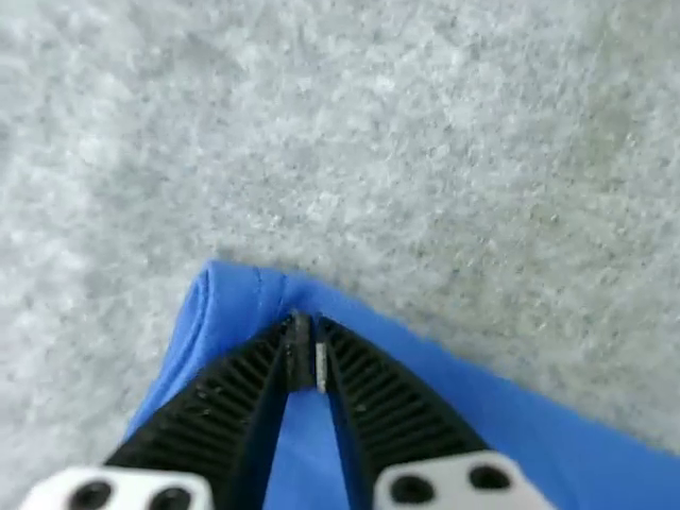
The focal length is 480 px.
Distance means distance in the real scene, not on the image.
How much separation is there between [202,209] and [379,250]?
0.142 ft

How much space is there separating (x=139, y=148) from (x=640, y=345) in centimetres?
13.2

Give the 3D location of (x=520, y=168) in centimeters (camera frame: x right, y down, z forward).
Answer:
(4.5, -1.9, 11.4)

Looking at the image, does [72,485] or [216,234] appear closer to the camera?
[72,485]

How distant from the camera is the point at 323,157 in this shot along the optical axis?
113mm

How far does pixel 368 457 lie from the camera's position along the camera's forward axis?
0.080 m

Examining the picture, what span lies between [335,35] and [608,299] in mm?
92

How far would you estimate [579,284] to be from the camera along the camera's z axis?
120 millimetres

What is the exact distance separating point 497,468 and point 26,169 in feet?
0.374

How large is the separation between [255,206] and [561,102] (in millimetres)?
75

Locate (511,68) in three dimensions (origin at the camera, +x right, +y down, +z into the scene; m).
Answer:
(0.042, -0.041, 0.110)

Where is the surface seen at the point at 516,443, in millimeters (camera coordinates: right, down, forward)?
(49, 51, 126)

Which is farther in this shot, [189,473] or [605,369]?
[605,369]

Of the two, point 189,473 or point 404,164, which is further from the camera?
point 404,164

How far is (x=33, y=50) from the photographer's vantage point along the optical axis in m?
0.106

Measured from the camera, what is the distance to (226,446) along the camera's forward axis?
0.083 meters

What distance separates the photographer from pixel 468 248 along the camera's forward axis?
117mm

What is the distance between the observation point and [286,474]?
0.128 meters

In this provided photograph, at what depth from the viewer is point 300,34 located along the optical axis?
0.353 feet

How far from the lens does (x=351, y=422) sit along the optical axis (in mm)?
88

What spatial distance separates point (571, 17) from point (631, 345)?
3.20 inches
